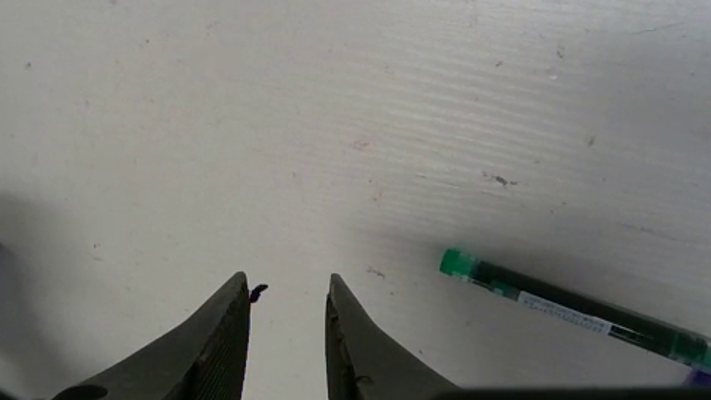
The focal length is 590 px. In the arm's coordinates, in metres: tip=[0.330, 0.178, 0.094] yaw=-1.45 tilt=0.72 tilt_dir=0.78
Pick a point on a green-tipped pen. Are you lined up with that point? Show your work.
Green-tipped pen: pixel (595, 326)
Spot straight below the gripper: (402, 203)
Gap right in the picture ≈ 0.072 m
Gap up in the picture ≈ -0.030 m
Picture right, in the arm's axes = (cos(yaw), sin(yaw)) = (cos(-1.45), sin(-1.45)) = (0.121, -0.993)
Picture up, in the arm's axes = (-sin(yaw), cos(yaw)) = (0.993, 0.121)
Move = gap right * picture right + gap up * picture up = 0.072 * (0.121, -0.993) + (-0.030) * (0.993, 0.121) = (-0.021, -0.075) m
Target = tip + move = (0.330, 0.178) + (-0.021, -0.075) = (0.309, 0.103) m
Length of the move = sqrt((-0.021)^2 + (-0.075)^2) = 0.078 m
Lined up (within 0.02 m)? 0.078 >= 0.02, so no
